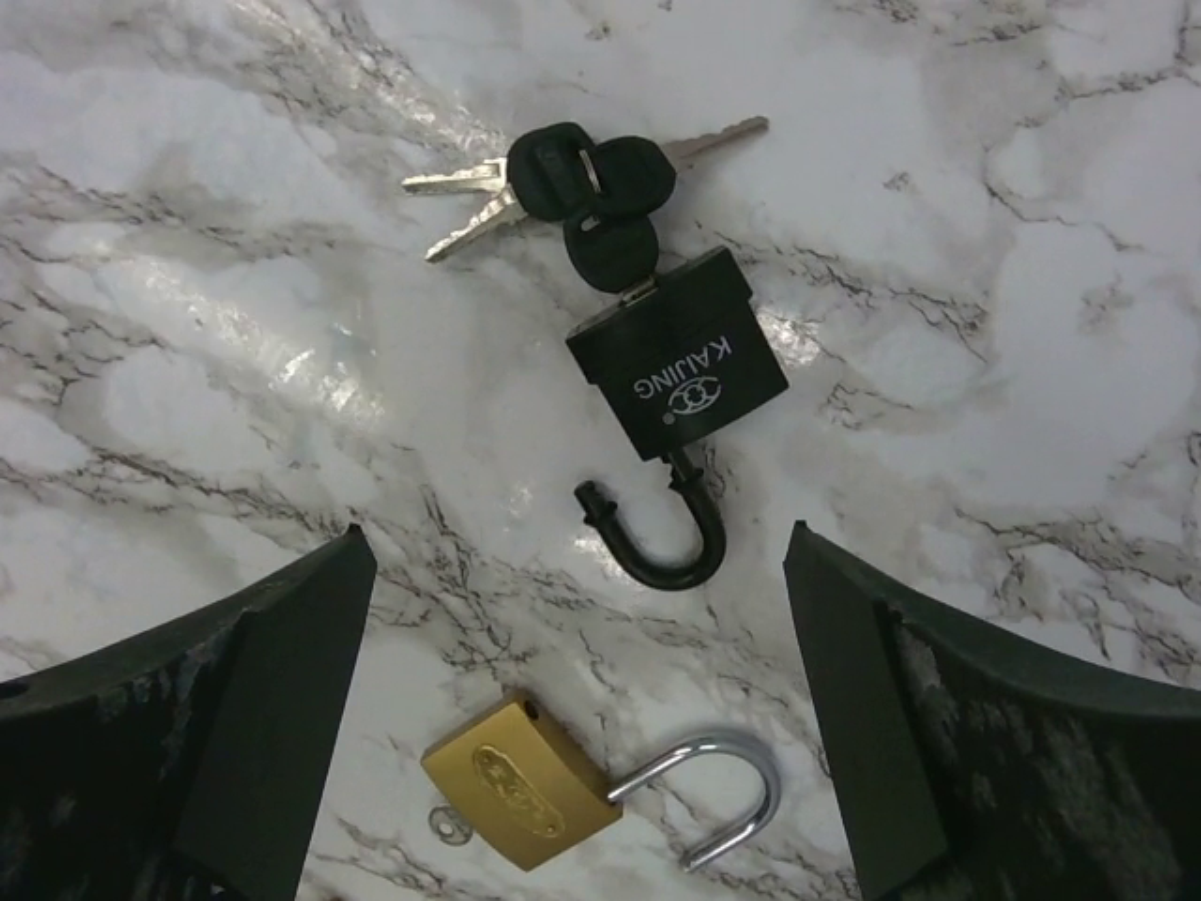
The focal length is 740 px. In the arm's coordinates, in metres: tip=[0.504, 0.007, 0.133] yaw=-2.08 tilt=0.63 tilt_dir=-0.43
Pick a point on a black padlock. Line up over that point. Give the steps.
Black padlock: pixel (682, 361)
Going straight down, the gripper lands at: (607, 431)
Error right in the image ≈ 0.025 m
Error up in the image ≈ 0.028 m
Image right, in the arm's axes = (cos(yaw), sin(yaw)) = (cos(-2.08), sin(-2.08)) = (-0.487, -0.873)
Image up, in the arm's axes = (-sin(yaw), cos(yaw)) = (0.873, -0.487)
Move = error right * image right + error up * image up = 0.025 * (-0.487, -0.873) + 0.028 * (0.873, -0.487) = (0.012, -0.035) m
Target = tip + move = (0.504, 0.007) + (0.012, -0.035) = (0.516, -0.028) m
Length of the move = sqrt(0.012^2 + (-0.035)^2) = 0.037 m
Lined up before moving (within 0.02 m)? 0.037 >= 0.02, so no
